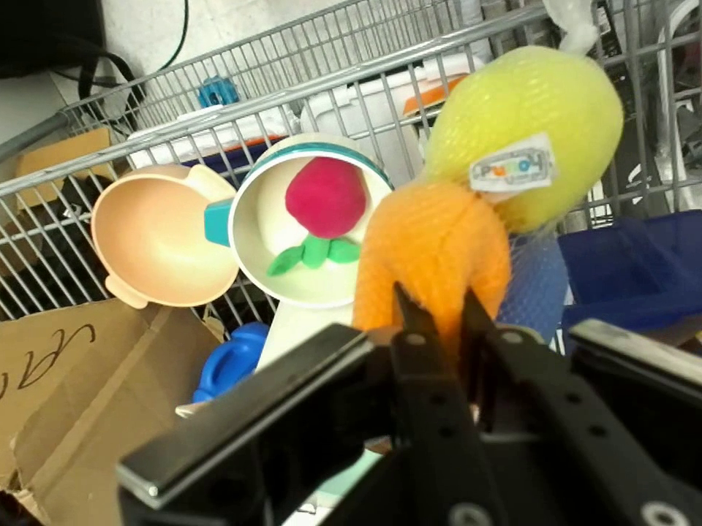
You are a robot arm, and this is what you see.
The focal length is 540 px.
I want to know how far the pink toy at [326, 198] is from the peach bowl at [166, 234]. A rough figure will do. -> The actual distance between the pink toy at [326, 198] and the peach bowl at [166, 234] is close to 17 cm.
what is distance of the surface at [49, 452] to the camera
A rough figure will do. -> The distance from the camera to the surface at [49, 452] is 36 cm.
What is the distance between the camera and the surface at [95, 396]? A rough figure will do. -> The picture puts the surface at [95, 396] at a depth of 40 cm.
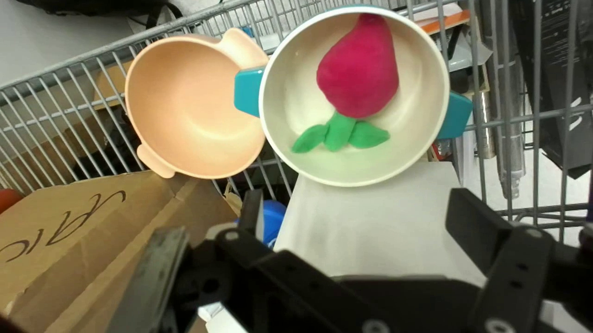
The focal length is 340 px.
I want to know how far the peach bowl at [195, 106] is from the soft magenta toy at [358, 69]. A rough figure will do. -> The actual distance between the peach bowl at [195, 106] and the soft magenta toy at [358, 69] is close to 16 cm.
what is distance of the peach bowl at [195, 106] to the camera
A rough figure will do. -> The distance from the camera to the peach bowl at [195, 106] is 32 cm.
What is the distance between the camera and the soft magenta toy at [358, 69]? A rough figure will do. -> The picture puts the soft magenta toy at [358, 69] at a depth of 23 cm.
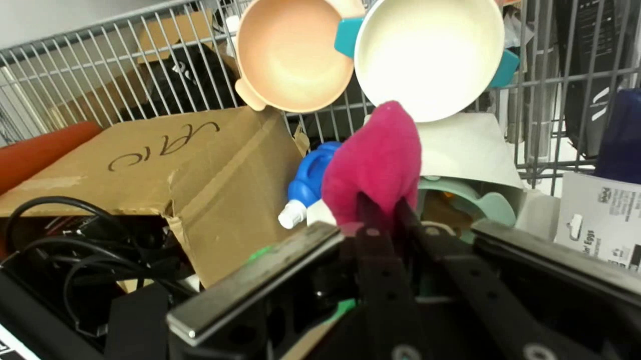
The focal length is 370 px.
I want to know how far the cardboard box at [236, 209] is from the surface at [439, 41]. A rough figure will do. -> The actual distance between the cardboard box at [236, 209] and the surface at [439, 41] is close to 24 cm.
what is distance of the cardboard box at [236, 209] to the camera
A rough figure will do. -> The distance from the camera to the cardboard box at [236, 209] is 34 cm.
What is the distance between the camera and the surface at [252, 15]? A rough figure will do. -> The picture puts the surface at [252, 15] at a depth of 35 cm.
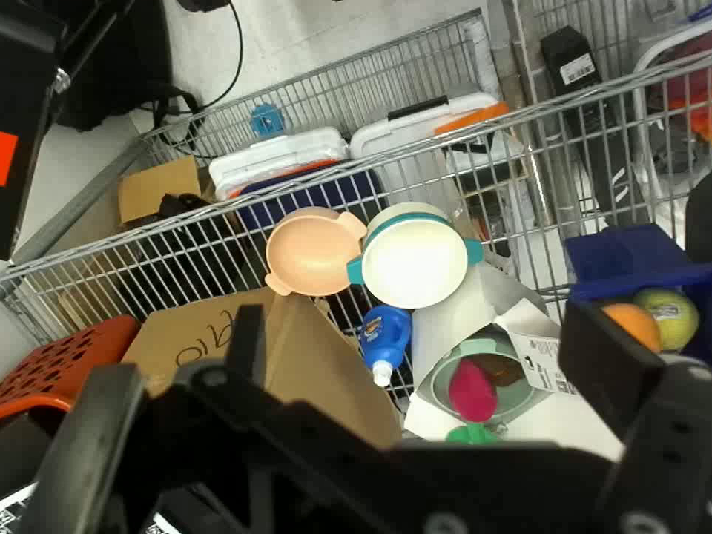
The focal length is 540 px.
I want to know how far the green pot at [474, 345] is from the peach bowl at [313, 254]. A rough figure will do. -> The actual distance between the green pot at [474, 345] and the peach bowl at [313, 254] is close to 24 cm.
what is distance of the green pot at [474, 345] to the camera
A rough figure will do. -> The distance from the camera to the green pot at [474, 345] is 62 cm.
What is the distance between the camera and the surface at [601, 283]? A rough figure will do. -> The picture puts the surface at [601, 283] at a depth of 58 cm.
